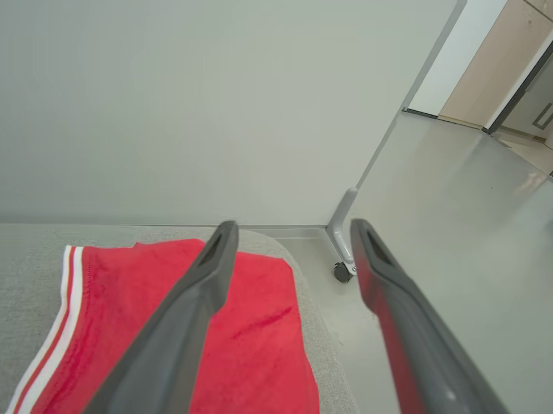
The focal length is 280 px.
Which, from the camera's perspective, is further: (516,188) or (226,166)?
(516,188)

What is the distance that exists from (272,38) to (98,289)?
515mm

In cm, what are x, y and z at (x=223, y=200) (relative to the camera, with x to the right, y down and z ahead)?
(-14.5, -1.8, 78.6)

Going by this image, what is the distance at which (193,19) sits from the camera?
0.49m

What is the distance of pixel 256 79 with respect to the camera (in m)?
0.58

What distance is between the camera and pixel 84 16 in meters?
0.44

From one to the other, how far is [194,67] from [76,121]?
0.25 meters

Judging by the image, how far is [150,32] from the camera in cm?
48.2

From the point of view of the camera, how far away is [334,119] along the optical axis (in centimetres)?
70.5

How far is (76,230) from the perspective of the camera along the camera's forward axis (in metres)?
0.33

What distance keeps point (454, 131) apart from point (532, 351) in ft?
7.86

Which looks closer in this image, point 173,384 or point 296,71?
point 173,384

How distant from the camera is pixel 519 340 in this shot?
3.271 feet

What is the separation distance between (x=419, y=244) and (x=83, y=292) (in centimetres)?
126.2

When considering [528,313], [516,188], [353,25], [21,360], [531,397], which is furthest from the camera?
[516,188]

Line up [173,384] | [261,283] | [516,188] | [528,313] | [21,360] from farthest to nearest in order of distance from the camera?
[516,188] → [528,313] → [261,283] → [21,360] → [173,384]

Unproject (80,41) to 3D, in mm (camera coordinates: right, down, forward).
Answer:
(-323, -274, 463)

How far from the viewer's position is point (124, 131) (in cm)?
58.6

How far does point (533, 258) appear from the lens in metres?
1.44

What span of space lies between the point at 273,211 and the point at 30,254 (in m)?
0.64

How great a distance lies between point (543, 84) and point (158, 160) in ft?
14.25

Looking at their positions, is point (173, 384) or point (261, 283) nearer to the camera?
point (173, 384)

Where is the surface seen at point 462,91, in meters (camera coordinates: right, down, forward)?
(1.981, -1.237, 2.939)
